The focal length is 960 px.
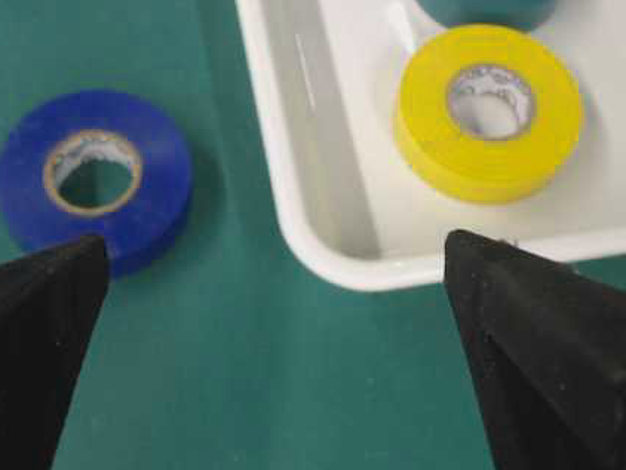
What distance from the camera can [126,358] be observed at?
13.84 inches

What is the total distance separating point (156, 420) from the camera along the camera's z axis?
342mm

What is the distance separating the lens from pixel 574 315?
4.27 inches

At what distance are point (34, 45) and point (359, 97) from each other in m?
0.140

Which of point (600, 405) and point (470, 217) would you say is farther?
point (470, 217)

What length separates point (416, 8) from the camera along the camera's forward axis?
1.405 feet

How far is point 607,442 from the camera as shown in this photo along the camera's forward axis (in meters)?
0.093

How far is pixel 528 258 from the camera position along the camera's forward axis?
0.436ft

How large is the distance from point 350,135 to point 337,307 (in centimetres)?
7.6

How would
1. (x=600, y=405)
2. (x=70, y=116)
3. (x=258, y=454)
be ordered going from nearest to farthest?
(x=600, y=405) → (x=258, y=454) → (x=70, y=116)

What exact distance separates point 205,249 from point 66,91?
94 millimetres

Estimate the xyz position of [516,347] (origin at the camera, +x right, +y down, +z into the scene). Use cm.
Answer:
(2.5, 1.4, 11.9)

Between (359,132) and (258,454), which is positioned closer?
(258,454)

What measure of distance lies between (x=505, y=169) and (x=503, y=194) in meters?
0.011

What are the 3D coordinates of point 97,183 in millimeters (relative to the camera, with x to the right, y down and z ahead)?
(-86, -21, 380)

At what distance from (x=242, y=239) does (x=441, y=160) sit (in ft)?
0.272

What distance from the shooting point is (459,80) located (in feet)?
1.292

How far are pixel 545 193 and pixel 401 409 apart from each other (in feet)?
0.360

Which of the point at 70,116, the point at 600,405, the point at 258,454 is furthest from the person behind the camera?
the point at 70,116

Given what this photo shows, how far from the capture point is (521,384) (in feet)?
0.426

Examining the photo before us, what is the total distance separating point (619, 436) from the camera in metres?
0.090

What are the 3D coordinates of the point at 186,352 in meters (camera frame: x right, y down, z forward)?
(-0.047, 0.043, 0.354)
